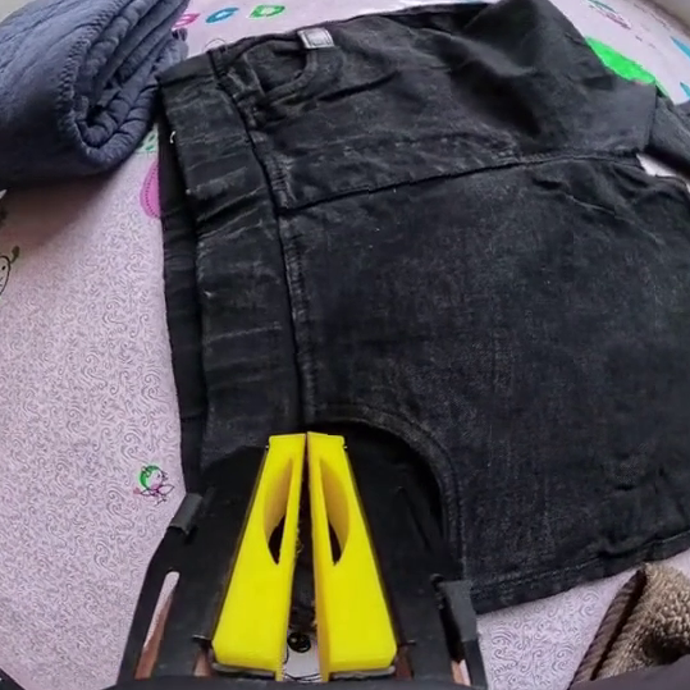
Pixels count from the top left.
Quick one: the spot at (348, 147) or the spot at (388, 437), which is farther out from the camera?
The spot at (348, 147).
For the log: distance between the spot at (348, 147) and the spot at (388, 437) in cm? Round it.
19 cm.
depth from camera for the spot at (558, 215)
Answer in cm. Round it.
20 cm.
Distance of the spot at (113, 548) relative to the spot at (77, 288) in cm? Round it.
18 cm.
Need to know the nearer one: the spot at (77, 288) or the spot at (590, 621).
The spot at (590, 621).
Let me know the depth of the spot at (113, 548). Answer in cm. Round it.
16 cm.
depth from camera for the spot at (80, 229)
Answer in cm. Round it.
24 cm.
